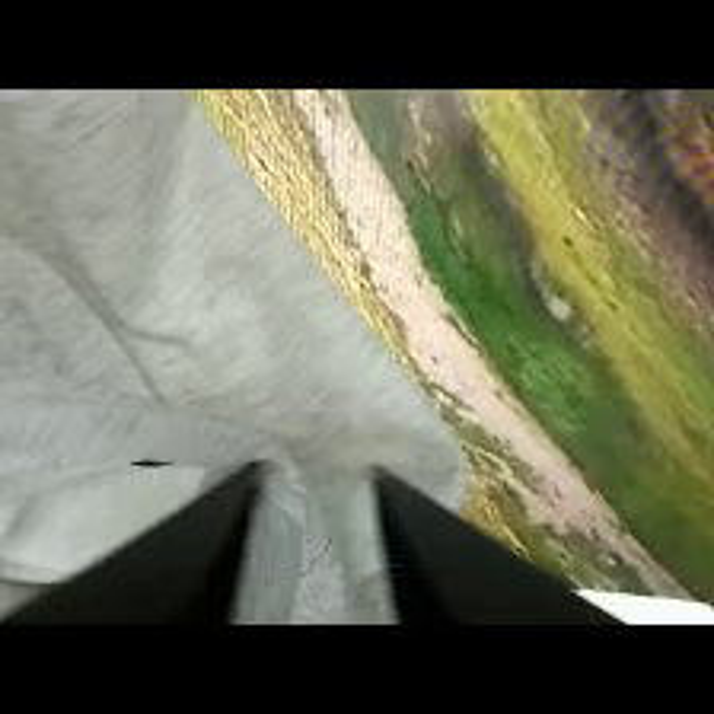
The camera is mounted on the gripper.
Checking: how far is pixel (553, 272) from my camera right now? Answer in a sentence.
From where the picture was taken, pixel (553, 272) is about 23.5 cm away.
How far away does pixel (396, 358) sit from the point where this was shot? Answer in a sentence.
Judging by eye, pixel (396, 358) is 23.3 cm from the camera.
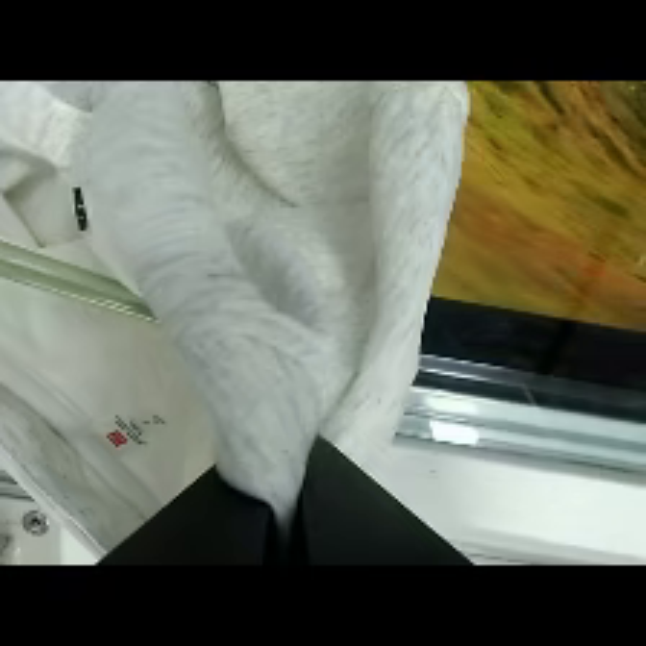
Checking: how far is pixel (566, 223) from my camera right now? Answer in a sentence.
From where the picture was taken, pixel (566, 223) is about 41.0 cm away.
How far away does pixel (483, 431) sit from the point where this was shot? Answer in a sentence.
Judging by eye, pixel (483, 431) is 47.6 cm from the camera.
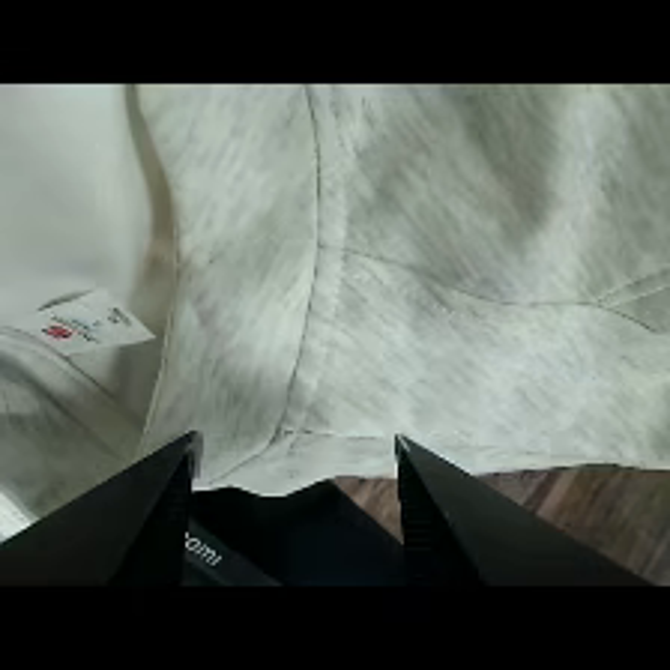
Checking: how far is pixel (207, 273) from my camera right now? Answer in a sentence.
From where the picture was taken, pixel (207, 273) is about 15.7 cm away.
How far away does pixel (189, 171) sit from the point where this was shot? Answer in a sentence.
Judging by eye, pixel (189, 171) is 14.5 cm from the camera.
